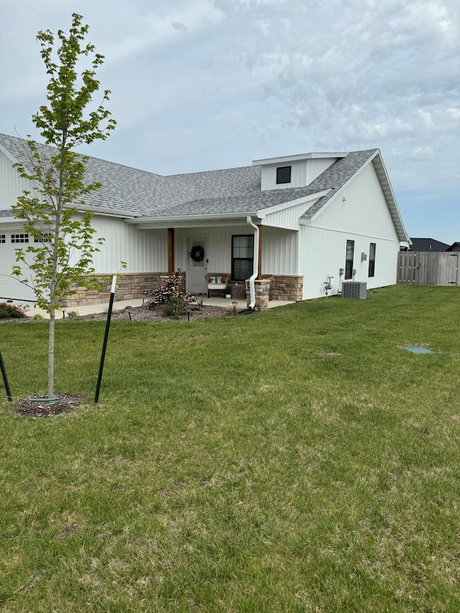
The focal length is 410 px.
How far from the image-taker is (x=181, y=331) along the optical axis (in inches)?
321

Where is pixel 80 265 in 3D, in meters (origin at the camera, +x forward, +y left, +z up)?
(4.29, 1.58, 0.43)

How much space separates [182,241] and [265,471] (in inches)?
509

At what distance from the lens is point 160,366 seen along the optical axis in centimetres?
563

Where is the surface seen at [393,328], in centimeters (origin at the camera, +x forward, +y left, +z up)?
(837, -337, -44)

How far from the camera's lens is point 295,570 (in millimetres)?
2016

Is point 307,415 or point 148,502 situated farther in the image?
point 307,415

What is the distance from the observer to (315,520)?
2391 millimetres

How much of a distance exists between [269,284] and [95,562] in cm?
995

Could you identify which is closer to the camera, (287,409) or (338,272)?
(287,409)

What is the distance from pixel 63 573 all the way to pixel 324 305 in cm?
1052

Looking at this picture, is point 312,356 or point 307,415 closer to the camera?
point 307,415

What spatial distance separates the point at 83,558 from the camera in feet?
6.89

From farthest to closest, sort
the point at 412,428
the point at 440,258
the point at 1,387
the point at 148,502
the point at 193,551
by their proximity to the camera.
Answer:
the point at 440,258
the point at 1,387
the point at 412,428
the point at 148,502
the point at 193,551

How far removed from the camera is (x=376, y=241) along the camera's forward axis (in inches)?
738

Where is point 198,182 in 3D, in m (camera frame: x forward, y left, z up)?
(18.89, 1.49, 5.79)

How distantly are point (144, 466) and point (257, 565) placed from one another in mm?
1241

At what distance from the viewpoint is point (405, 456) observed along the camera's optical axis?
3.14 meters

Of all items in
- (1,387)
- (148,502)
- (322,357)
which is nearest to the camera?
(148,502)

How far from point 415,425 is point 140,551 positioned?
264 cm

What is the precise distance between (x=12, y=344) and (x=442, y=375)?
21.8ft

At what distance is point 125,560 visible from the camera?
2.10 metres

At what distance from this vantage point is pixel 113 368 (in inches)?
219
